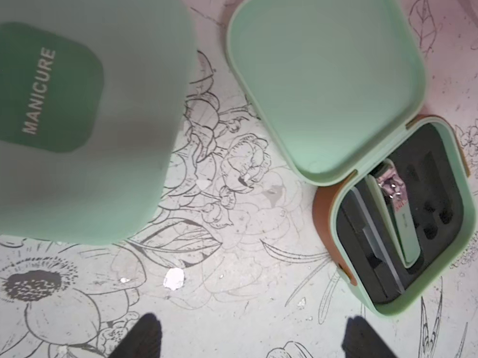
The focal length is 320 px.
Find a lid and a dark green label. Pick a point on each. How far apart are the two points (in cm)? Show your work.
Lid: pixel (326, 64), depth ≈ 19.1 cm
Dark green label: pixel (39, 76), depth ≈ 11.9 cm
Offset in the image plane ≈ 12.4 cm
Depth offset = 19.1 − 11.9 = 7.2 cm
Straight-line distance = √(offset in the image plane² + depth offset²) = √(12.4² + 7.2²) = 14.3 cm
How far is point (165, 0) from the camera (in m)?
0.130
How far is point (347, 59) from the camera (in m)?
0.196
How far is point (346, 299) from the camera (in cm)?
22.8
